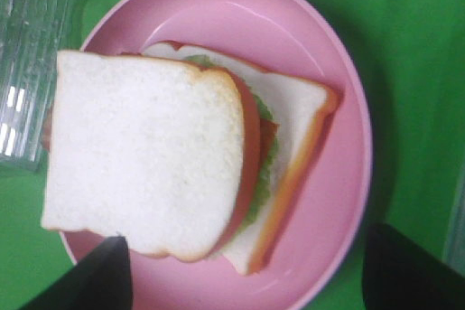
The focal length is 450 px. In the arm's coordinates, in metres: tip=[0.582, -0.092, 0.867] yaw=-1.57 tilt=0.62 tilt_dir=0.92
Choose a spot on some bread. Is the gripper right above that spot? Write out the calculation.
Bread: pixel (153, 164)
Where the gripper would land: (346, 209)
Offset right in the picture ≈ -0.094 m
Offset up in the picture ≈ 0.021 m
Picture right, in the arm's axes = (cos(yaw), sin(yaw)) = (cos(-1.57), sin(-1.57)) = (0.001, -1.000)
Picture up, in the arm's axes = (-sin(yaw), cos(yaw)) = (1.000, 0.001)
Move = offset right × picture right + offset up × picture up = -0.094 × (0.001, -1.000) + 0.021 × (1.000, 0.001) = (0.021, 0.094) m
Target = tip + move = (0.582, -0.092) + (0.021, 0.094) = (0.603, 0.002) m
Distance to move = √(0.021² + 0.094²) = 0.096 m
Lined up (within 0.02 m)? 0.096 ≥ 0.02, so no
